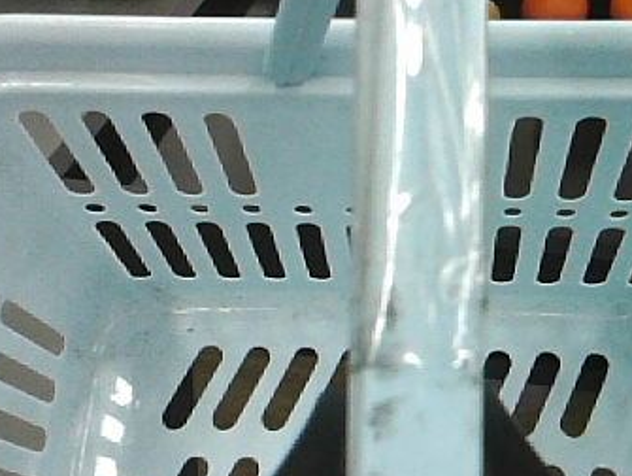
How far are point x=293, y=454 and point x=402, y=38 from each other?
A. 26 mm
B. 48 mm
B.

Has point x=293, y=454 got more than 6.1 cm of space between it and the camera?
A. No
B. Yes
B.

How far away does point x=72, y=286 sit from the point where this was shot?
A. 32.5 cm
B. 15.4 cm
A.

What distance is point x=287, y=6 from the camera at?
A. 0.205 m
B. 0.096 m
A.

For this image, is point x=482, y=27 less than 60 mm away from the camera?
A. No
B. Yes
A.

